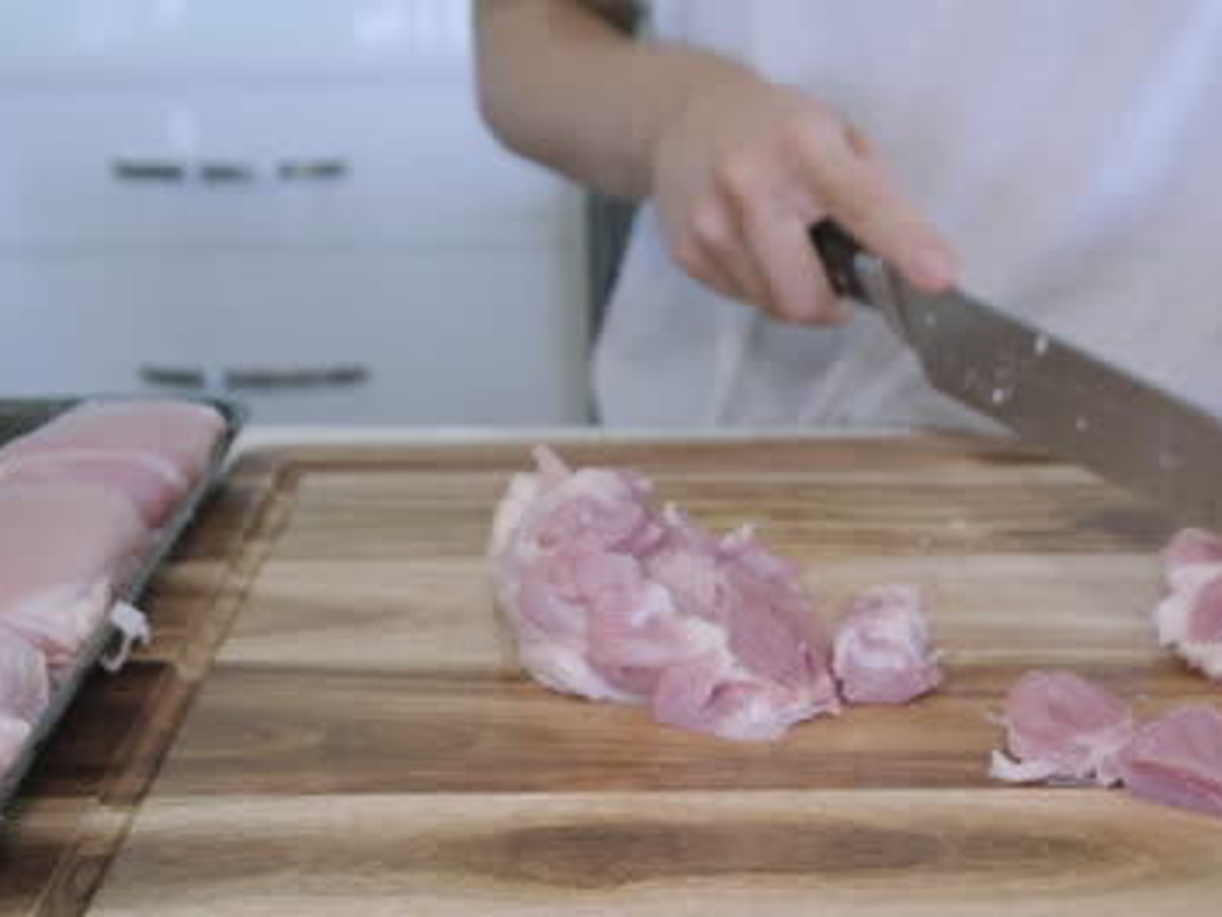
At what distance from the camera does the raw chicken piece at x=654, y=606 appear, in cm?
77.9 cm
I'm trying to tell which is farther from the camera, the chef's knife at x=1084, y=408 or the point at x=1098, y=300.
the point at x=1098, y=300
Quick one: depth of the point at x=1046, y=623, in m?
0.815 m
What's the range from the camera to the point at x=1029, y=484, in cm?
91.9 cm
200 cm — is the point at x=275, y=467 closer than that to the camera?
yes
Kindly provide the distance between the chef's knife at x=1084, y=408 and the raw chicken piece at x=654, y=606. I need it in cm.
16.4 cm
